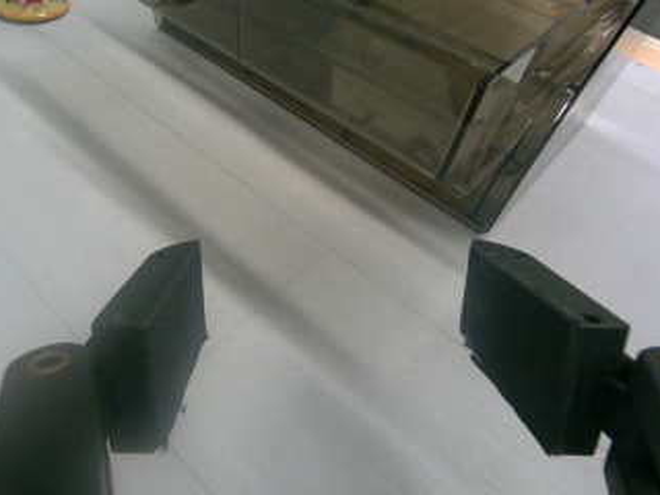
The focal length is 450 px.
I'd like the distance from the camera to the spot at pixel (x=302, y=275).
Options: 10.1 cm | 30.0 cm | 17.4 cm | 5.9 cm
17.4 cm
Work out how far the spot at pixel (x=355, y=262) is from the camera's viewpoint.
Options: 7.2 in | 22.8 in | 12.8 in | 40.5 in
7.2 in
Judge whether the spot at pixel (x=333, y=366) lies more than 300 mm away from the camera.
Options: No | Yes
No
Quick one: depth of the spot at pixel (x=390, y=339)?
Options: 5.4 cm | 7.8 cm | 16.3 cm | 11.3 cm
16.3 cm
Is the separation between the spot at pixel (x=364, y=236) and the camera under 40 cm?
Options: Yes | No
Yes
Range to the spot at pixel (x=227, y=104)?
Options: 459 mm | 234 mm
234 mm
